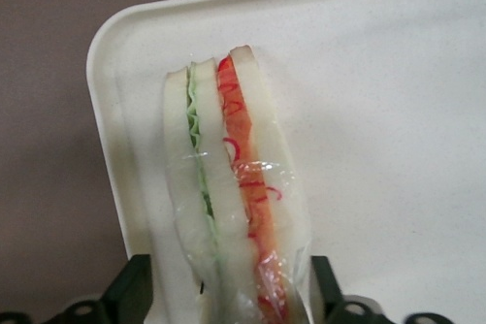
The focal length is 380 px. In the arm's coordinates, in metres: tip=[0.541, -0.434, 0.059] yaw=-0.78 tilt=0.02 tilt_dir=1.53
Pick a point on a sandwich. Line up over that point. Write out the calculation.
Sandwich: at (240, 221)
Going straight down, the gripper lands at: (232, 269)
Error right in the image ≈ 0.005 m
Error up in the image ≈ 0.026 m
Image right, in the arm's axes = (cos(yaw), sin(yaw)) = (cos(-0.78), sin(-0.78)) = (0.711, -0.703)
Image up, in the arm's axes = (-sin(yaw), cos(yaw)) = (0.703, 0.711)
Move = error right × image right + error up × image up = 0.005 × (0.711, -0.703) + 0.026 × (0.703, 0.711) = (0.022, 0.015) m
Target = tip + move = (0.541, -0.434) + (0.022, 0.015) = (0.563, -0.419) m
Length of the move = √(0.022² + 0.015²) = 0.027 m
Already lined up (within 0.02 m)? 0.027 ≥ 0.02, so no
